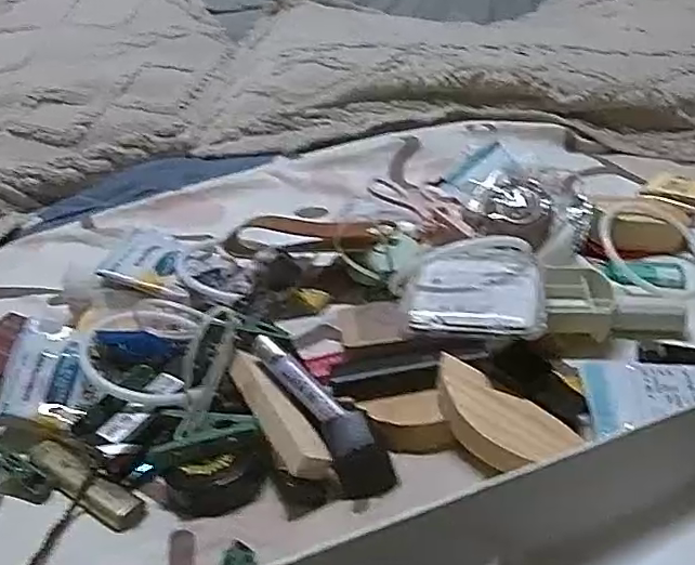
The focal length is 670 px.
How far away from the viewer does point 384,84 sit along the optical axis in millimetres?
639

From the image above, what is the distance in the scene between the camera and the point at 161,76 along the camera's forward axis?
0.732 meters

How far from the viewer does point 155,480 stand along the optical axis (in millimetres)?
301

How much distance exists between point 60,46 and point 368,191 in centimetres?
46.0

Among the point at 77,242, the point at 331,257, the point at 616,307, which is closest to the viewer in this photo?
the point at 616,307

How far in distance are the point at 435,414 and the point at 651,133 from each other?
454 millimetres

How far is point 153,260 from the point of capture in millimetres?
416

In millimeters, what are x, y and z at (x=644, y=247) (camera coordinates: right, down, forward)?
(205, -30, 434)

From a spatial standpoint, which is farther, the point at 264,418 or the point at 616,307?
the point at 616,307

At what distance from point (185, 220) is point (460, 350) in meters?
0.299

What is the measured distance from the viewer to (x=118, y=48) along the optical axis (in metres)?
0.722

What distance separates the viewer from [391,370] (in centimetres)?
31.4

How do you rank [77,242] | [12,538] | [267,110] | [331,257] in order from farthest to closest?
[267,110] > [77,242] > [331,257] > [12,538]

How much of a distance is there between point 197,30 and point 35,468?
2.150 ft

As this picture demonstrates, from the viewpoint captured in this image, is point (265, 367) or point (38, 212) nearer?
point (265, 367)

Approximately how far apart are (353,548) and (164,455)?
0.124 m

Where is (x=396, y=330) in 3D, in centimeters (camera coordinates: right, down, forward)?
(2.5, 2.5, 34.0)

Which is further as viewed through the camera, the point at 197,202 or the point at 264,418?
the point at 197,202

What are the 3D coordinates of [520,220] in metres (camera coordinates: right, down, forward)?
(0.112, -0.043, 0.429)

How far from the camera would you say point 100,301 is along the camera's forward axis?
38.6 centimetres

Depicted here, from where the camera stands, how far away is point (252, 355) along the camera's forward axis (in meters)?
0.325

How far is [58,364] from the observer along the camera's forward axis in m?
0.335

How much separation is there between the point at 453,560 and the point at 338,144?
1.600 feet
